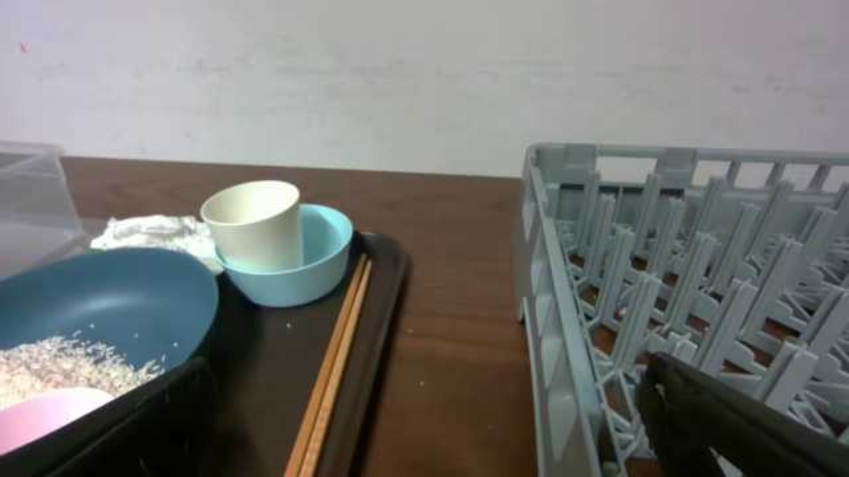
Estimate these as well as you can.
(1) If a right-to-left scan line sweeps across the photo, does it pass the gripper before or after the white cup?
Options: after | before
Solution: before
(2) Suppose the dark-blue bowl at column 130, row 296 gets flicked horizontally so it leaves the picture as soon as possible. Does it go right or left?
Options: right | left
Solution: left
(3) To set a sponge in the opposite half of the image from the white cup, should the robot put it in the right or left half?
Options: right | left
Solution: right
